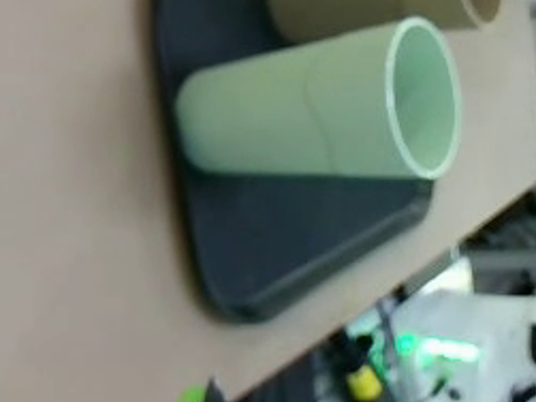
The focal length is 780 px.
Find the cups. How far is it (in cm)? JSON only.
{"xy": [314, 112], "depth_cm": 40.7}
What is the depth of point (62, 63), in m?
0.40
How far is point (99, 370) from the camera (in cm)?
40.0
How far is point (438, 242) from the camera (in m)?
0.78
